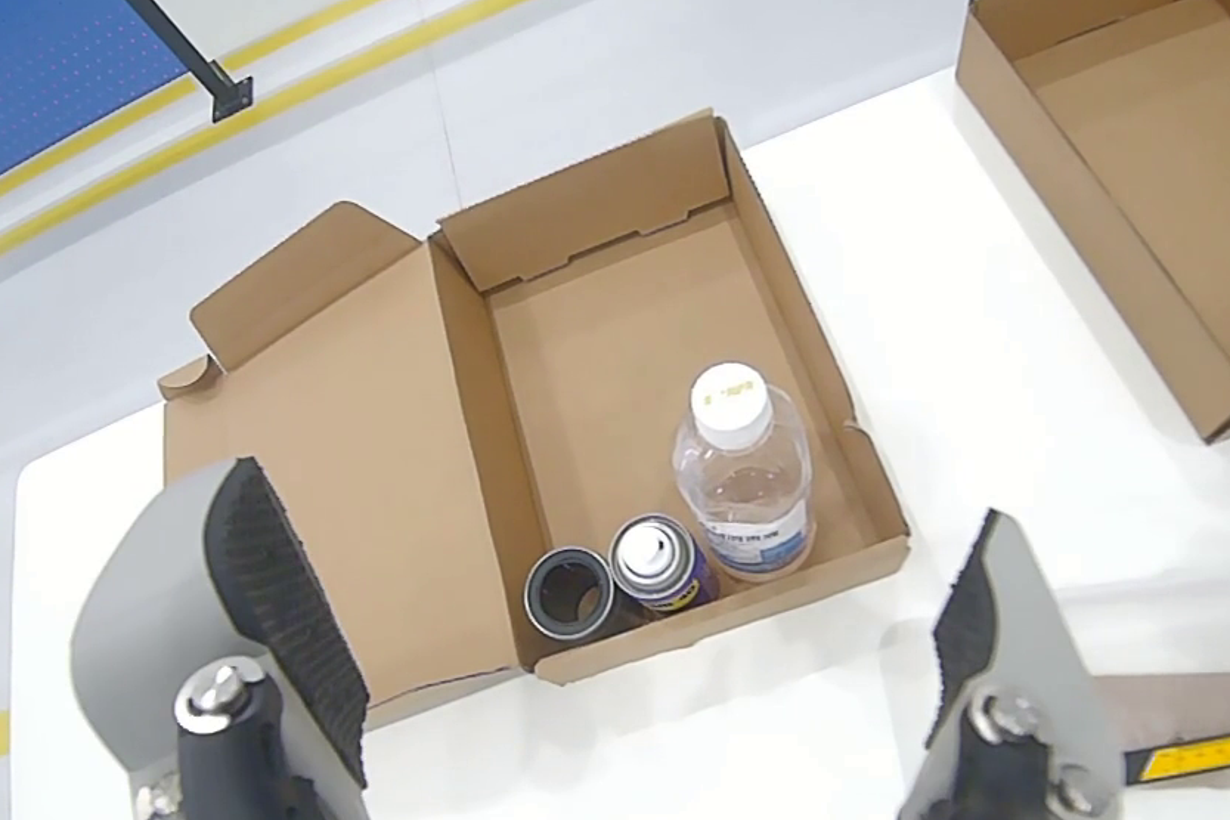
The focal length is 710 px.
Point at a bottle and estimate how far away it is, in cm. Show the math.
Pixel: (744, 469)
Opposite edges: (675, 475), (811, 468)
Size in pixels = √((811 - 675)² + (475 - 468)²) = 136 px
Real size ≈ 5.9 cm
Distance from the camera = focal length × real size / size in pixels = 710 × 5.9 / 136 = 30.8 cm
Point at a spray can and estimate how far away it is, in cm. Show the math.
Pixel: (660, 566)
Opposite edges: (626, 591), (695, 543)
Size in pixels = √((695 - 626)² + (591 - 543)²) = 84 px
Real size ≈ 4.1 cm
Distance from the camera = focal length × real size / size in pixels = 710 × 4.1 / 84 = 34.7 cm
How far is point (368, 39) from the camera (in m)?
2.017
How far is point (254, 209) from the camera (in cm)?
188.3
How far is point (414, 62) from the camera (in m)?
1.940
